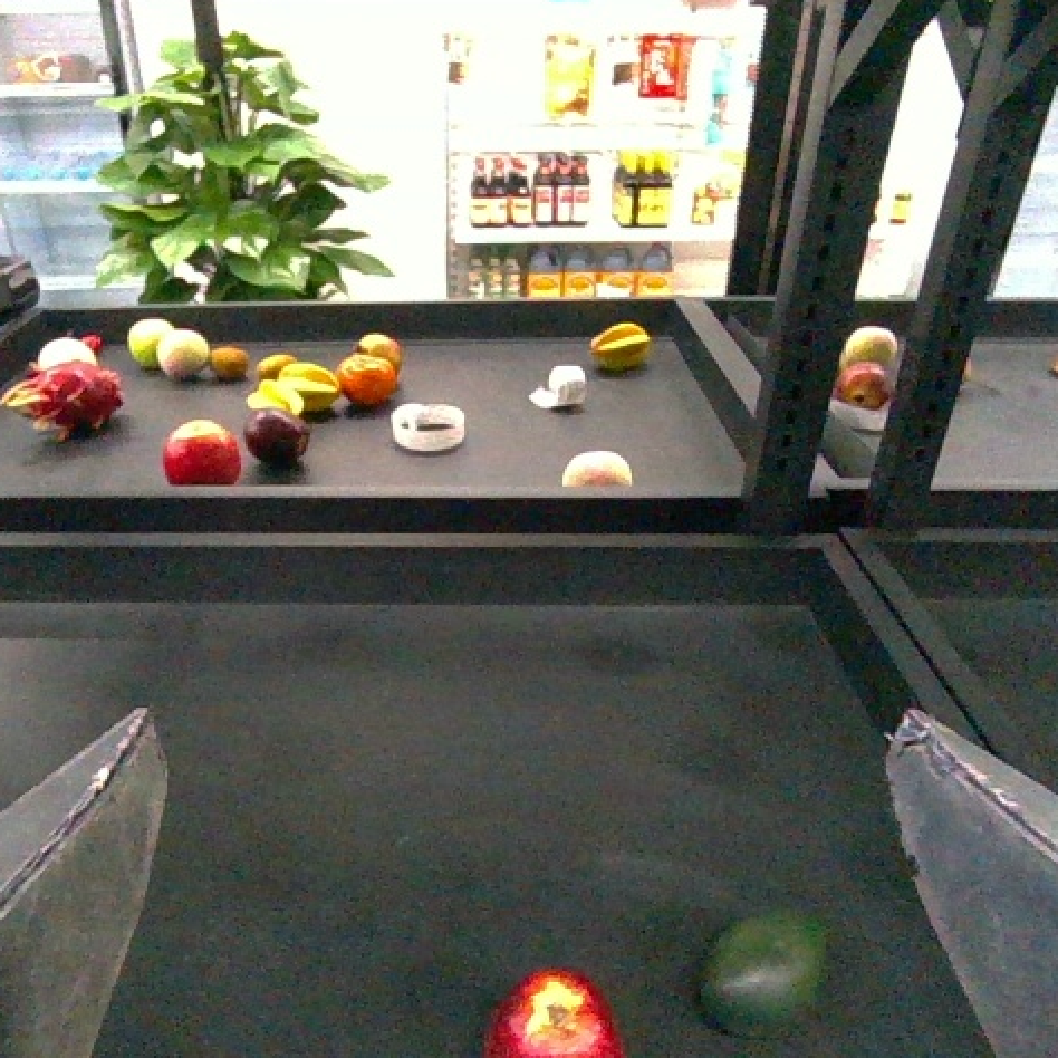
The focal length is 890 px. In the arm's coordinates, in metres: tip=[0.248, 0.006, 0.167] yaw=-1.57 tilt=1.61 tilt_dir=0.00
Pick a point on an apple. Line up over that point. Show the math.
Apple: pixel (552, 1016)
Where the gripper would land: below the image
Error right in the image: about 0.041 m
Error up in the image: about 0.205 m
Image right, in the arm's axes = (cos(yaw), sin(yaw)) = (cos(-1.57), sin(-1.57)) = (0.001, -1.000)
Image up, in the arm's axes = (-sin(yaw), cos(yaw)) = (1.000, 0.001)
Move = error right * image right + error up * image up = 0.041 * (0.001, -1.000) + 0.205 * (1.000, 0.001) = (0.205, -0.041) m
New position = tip + move = (0.248, 0.006) + (0.205, -0.041) = (0.453, -0.035) m
Distance to move = sqrt(0.205^2 + (-0.041)^2) = 0.209 m
Lined up before the move (within 0.02 m)? 0.209 >= 0.02, so no
